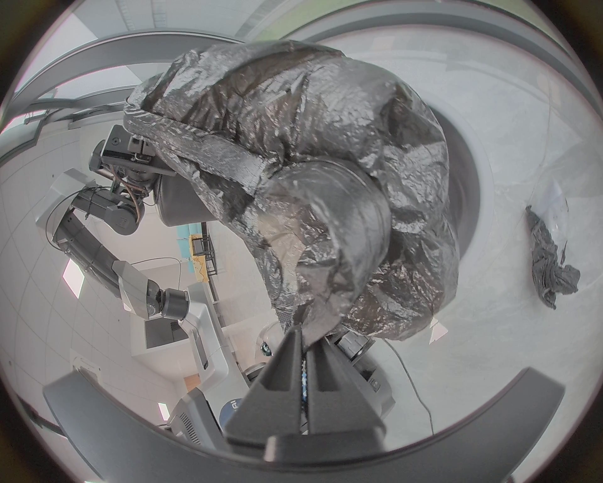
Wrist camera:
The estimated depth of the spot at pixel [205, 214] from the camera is 35 centimeters.
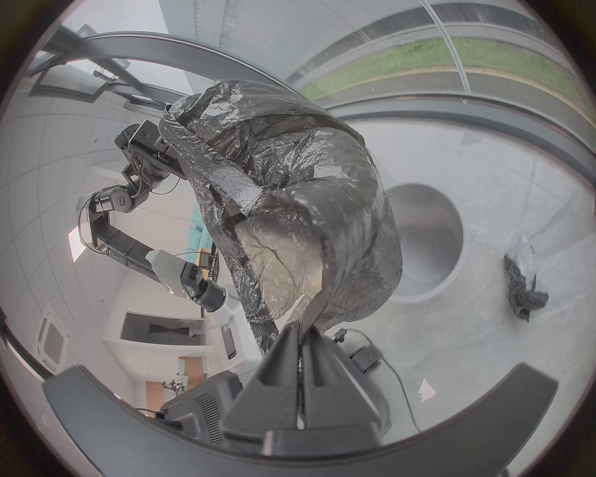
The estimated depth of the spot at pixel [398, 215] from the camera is 38 centimeters.
